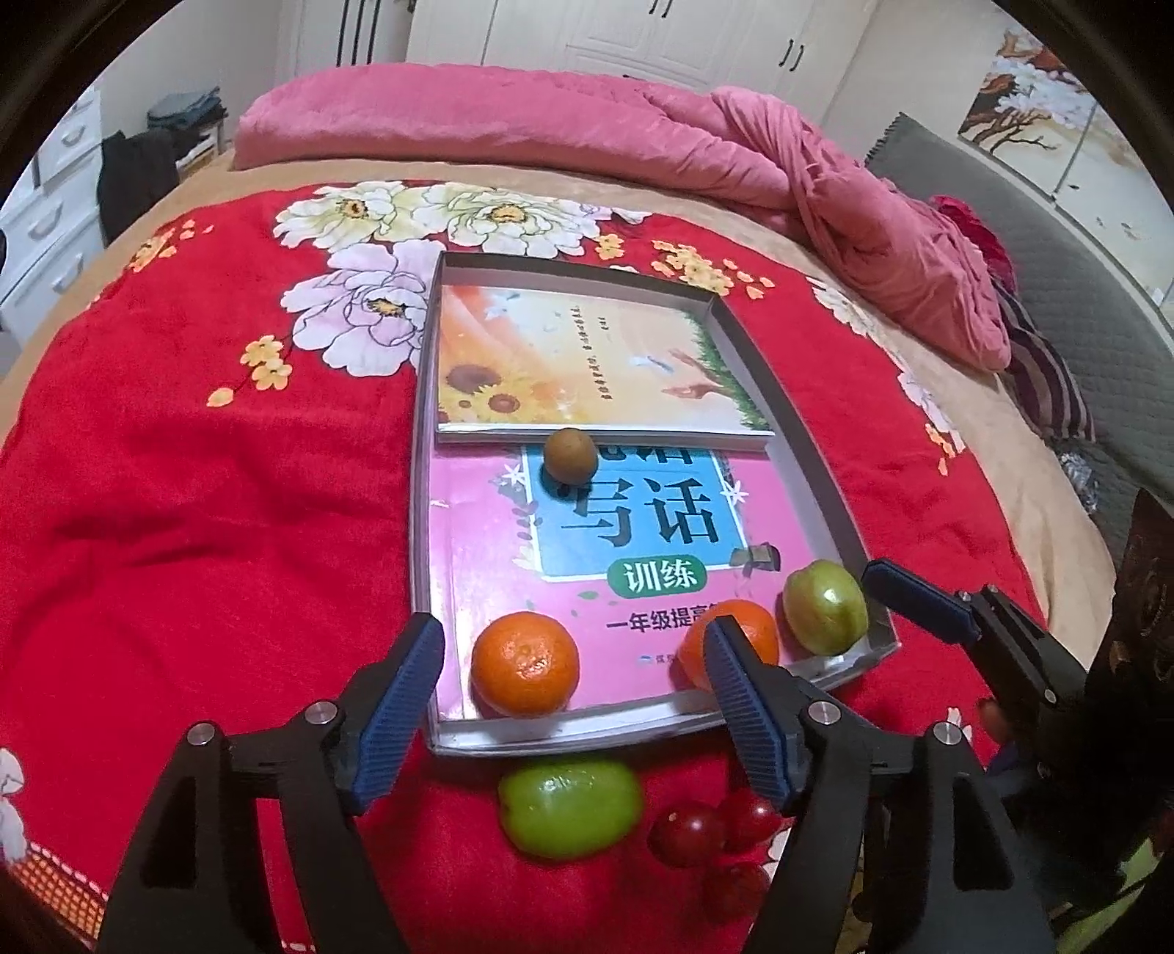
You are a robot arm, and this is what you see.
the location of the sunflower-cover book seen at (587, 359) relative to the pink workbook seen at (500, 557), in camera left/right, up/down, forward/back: 3.9 centimeters to the right, 11.2 centimeters up and 7.6 centimeters forward
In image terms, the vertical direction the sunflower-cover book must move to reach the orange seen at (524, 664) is down.
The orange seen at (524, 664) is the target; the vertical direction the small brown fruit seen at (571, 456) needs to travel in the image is down.
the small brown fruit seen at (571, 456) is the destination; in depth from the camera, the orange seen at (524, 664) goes farther
